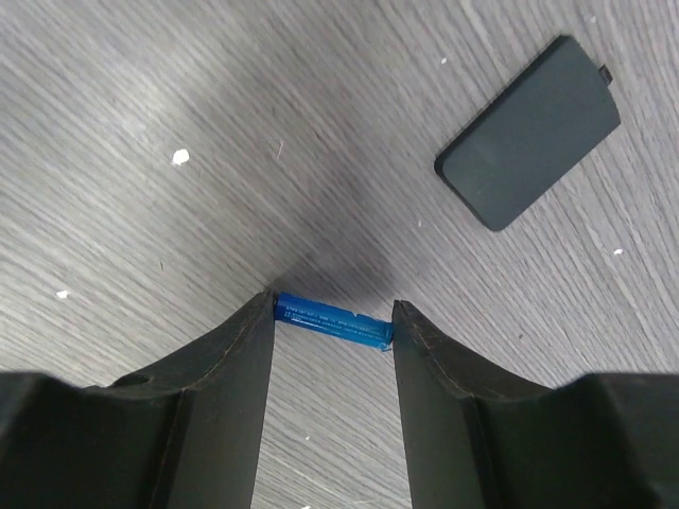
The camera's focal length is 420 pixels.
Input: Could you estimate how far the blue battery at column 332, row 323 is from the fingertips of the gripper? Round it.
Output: 1 centimeter.
